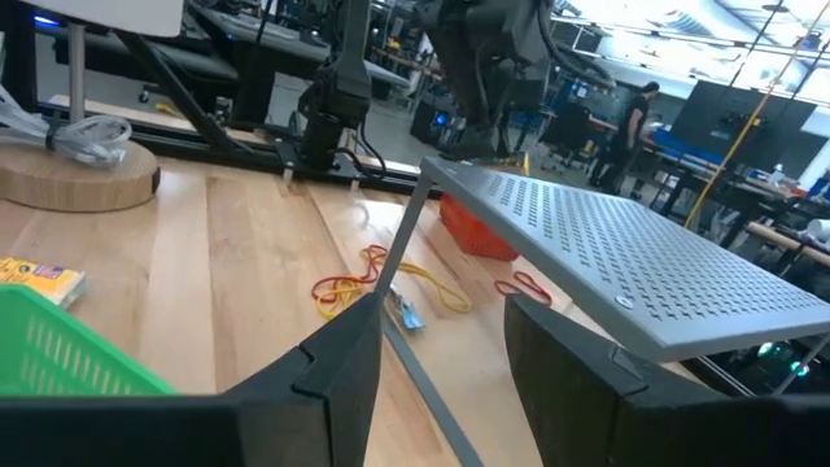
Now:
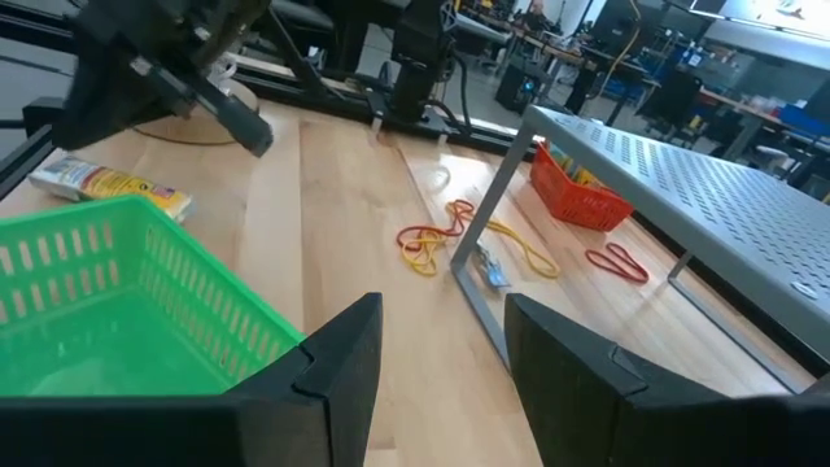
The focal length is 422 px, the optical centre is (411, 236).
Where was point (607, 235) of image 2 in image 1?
[513, 264]
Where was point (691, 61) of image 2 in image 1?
[579, 93]
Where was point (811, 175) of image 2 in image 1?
[682, 189]
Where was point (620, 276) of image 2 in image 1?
hidden
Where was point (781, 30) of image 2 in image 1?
[645, 66]
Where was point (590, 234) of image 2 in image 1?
[498, 264]
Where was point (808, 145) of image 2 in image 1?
[675, 164]
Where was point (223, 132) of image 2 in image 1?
[119, 197]
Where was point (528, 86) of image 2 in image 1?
[440, 120]
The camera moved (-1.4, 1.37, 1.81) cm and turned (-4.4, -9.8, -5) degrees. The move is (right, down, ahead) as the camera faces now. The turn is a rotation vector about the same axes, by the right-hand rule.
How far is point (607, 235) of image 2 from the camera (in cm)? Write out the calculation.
Match in image 1: (513, 264)
Lens distortion: small
Without the rotation = (513, 264) rotated by (4.4, 9.8, 5) degrees = (591, 245)
Shift in x = 591 - 607 = -16 px
Pixels from centre = 591 - 411 = 180 px
Depth = (focal length · move right - pixels from centre · move ahead) / shift = (422 · (-1.4) - 180 · 1.81) / (-16) = (-590.8 - 325.8) / (-16) = -916.6 / (-16) = 57.3 cm
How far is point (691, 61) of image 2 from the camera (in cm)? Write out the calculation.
Match in image 1: (579, 93)
Lens distortion: small
Without the rotation = (579, 93) rotated by (4.4, 9.8, 5) degrees = (692, 61)
Shift in x = 692 - 691 = 1 px, too small to triangulate
Depth by eye ≈ 400.2 cm
